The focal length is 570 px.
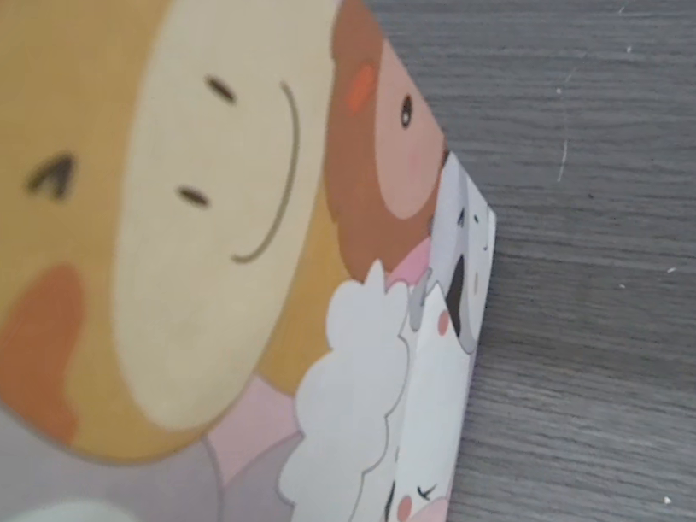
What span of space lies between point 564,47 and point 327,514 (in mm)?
155

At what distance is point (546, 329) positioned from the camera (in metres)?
0.172

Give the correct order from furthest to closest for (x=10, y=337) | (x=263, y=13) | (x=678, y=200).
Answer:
(x=678, y=200)
(x=263, y=13)
(x=10, y=337)

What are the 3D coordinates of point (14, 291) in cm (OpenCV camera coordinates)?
(-2.7, 0.2, 4.9)

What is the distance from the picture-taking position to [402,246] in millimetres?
111

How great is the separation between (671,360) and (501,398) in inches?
1.99

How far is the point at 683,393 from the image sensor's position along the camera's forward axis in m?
0.155

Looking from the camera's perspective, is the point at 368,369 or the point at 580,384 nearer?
the point at 368,369

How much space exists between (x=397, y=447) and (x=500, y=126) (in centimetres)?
11.0

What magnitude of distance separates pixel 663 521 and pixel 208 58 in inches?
6.43

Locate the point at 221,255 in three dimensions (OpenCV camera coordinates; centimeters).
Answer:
(-1.4, 0.0, 6.8)

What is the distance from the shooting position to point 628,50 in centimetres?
17.7

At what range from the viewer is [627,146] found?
0.565ft

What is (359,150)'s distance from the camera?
0.304ft

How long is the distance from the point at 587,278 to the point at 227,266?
13.4 centimetres

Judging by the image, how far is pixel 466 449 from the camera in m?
0.175

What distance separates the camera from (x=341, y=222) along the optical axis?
91 millimetres

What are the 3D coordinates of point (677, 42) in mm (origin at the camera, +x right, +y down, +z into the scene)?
(103, -63, 172)

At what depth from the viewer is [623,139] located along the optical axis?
0.567 feet

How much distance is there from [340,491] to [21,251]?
0.070 meters

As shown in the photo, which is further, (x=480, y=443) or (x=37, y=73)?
(x=480, y=443)

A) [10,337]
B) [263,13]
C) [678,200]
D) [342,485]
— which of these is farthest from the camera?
[678,200]

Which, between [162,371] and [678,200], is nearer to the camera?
[162,371]
